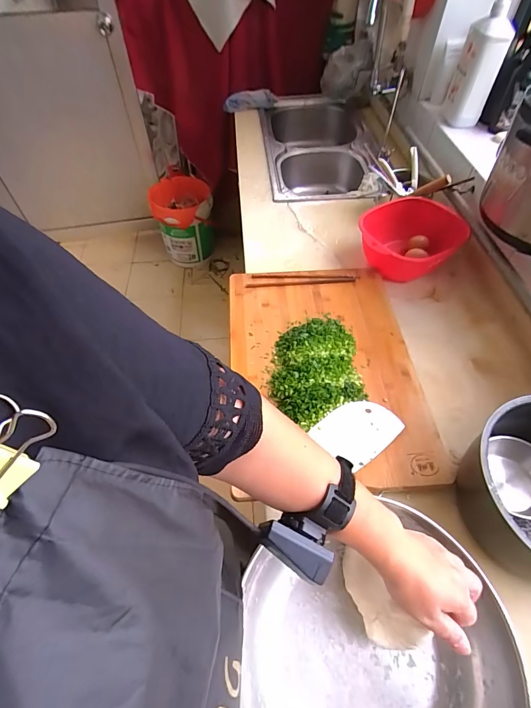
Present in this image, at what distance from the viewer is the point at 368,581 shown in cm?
45.6

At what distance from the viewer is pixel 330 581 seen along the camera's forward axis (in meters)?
0.479

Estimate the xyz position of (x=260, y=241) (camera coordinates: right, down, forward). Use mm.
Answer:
(-13, -310, 991)

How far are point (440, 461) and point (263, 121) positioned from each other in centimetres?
121.7

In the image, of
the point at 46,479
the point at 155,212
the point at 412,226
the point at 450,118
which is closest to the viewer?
the point at 46,479

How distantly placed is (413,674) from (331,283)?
65.7 centimetres

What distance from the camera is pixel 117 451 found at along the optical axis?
0.183 m

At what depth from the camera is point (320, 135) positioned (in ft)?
4.919

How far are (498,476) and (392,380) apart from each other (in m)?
0.214

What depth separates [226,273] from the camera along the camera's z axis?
202.5 cm

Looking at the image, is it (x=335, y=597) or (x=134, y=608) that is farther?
(x=335, y=597)

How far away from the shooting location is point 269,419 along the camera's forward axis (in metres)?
0.312

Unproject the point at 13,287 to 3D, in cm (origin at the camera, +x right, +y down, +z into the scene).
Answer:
(-9.9, -2.6, 14.1)

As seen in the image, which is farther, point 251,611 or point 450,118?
point 450,118

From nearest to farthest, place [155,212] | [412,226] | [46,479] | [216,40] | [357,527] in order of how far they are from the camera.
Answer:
[46,479] < [357,527] < [412,226] < [216,40] < [155,212]

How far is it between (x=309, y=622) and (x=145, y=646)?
37.5 centimetres

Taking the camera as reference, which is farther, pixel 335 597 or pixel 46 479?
pixel 335 597

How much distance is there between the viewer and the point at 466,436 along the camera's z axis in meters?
0.607

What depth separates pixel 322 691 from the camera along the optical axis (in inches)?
16.44

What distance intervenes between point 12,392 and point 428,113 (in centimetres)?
134.0

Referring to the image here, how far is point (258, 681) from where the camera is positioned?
40.6 cm

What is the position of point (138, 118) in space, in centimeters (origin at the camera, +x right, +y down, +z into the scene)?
(-61.7, -114.3, 174.4)

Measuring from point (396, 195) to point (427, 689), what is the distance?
3.106 feet
